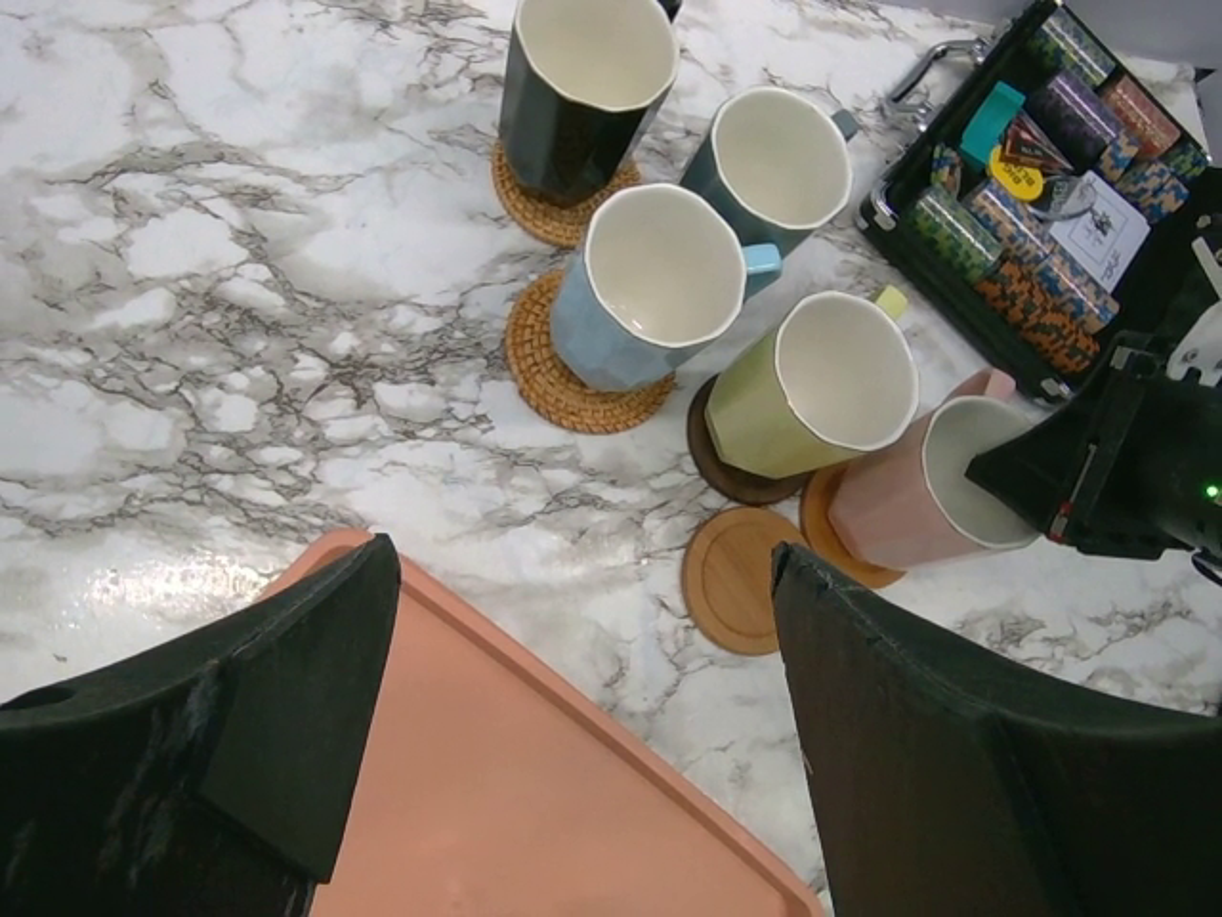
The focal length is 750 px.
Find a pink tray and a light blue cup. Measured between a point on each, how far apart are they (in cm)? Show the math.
Pink tray: at (506, 801), depth ≈ 38.1 cm
Light blue cup: at (659, 277), depth ≈ 38.3 cm
Offset across the image ≈ 27.9 cm
Depth offset = 38.3 - 38.1 = 0.2 cm
Distance = sqrt(offset across the image^2 + depth offset^2) = sqrt(27.9^2 + 0.2^2) = 27.9 cm
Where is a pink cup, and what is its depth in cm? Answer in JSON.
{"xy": [905, 511], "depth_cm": 39.1}
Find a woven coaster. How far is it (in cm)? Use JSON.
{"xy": [558, 396], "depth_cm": 44.3}
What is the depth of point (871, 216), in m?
0.518
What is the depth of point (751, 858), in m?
0.398
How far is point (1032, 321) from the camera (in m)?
0.519
